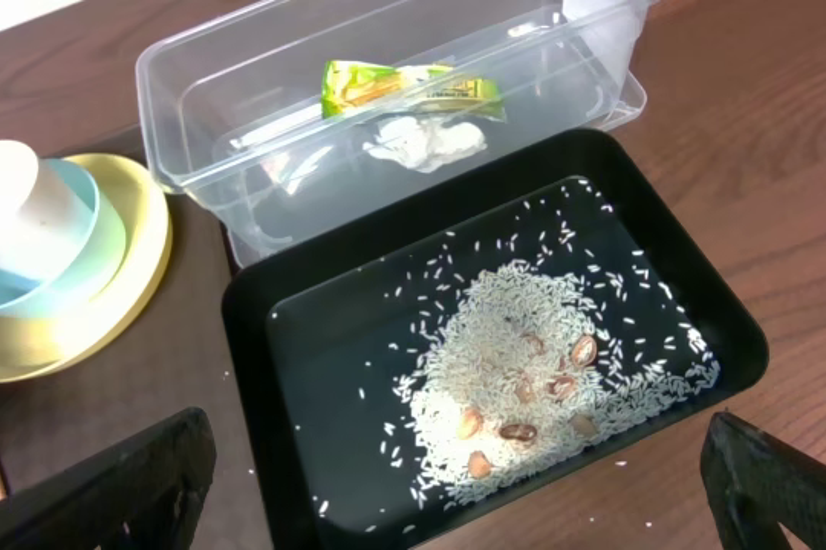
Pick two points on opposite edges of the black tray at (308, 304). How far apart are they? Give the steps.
Physical size ≈ 27.2 cm
Edge pixels: (252, 440), (696, 247)
Size in the image = √((696 − 252)² + (440 − 247)²) = 484 px
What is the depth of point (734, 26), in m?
0.39
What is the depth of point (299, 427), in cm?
29.9
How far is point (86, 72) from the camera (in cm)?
47.7
